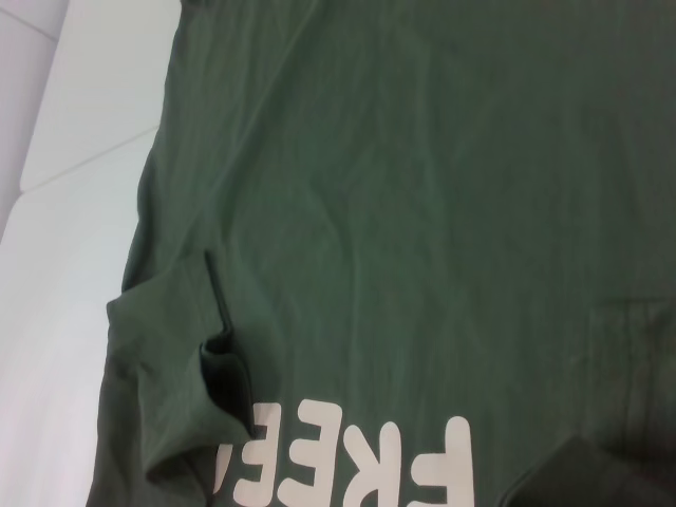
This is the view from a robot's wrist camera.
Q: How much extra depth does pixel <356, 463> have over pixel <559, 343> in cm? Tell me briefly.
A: Pixel <356, 463> is 5.2 cm farther back.
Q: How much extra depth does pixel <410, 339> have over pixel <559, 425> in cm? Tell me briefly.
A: Pixel <410, 339> is 6.0 cm farther back.
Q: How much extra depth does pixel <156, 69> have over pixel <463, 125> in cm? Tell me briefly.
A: Pixel <156, 69> is 28.7 cm farther back.
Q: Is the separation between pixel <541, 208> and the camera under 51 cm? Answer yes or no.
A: yes
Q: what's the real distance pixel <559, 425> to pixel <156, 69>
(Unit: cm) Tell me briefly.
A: Roughly 50.5 cm.
